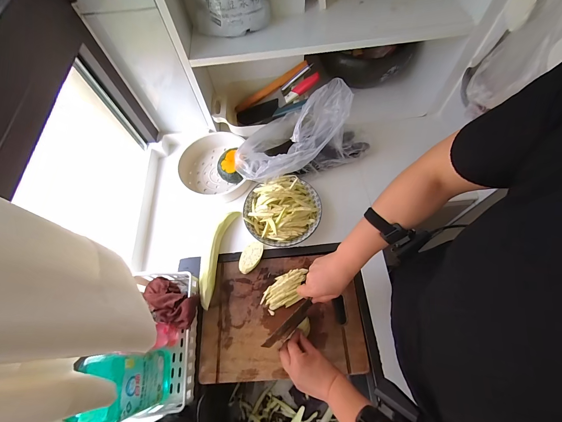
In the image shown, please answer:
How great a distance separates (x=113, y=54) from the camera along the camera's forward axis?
0.59 m

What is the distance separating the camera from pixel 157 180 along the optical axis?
83.6cm

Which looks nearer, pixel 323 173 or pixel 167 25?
pixel 167 25

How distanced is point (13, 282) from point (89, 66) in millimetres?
532

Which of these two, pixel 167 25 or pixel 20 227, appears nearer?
pixel 20 227

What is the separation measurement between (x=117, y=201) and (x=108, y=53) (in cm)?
40.5

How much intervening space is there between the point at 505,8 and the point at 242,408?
1121mm

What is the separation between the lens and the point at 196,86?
0.67 metres

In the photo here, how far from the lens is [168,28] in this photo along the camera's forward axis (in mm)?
538

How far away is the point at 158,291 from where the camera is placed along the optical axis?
1.865ft

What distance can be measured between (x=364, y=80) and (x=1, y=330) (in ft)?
3.13

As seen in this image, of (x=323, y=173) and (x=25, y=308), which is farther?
(x=323, y=173)

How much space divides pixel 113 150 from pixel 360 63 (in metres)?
0.79

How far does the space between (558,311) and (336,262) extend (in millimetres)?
334

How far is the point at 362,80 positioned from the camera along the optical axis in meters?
0.83

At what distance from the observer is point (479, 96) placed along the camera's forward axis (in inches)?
20.73

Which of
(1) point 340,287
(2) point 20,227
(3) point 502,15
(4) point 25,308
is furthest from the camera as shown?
(3) point 502,15

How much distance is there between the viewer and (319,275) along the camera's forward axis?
0.51 meters

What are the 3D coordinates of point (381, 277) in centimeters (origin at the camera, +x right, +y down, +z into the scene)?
(23.1, 15.4, 59.3)

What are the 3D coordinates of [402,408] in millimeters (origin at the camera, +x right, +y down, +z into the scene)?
(174, 282, 367)

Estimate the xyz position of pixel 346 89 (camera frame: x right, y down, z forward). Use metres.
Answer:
(0.147, -0.271, 0.573)

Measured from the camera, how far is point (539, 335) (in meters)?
0.39

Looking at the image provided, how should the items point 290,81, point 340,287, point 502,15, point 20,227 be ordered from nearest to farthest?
point 20,227 < point 340,287 < point 502,15 < point 290,81
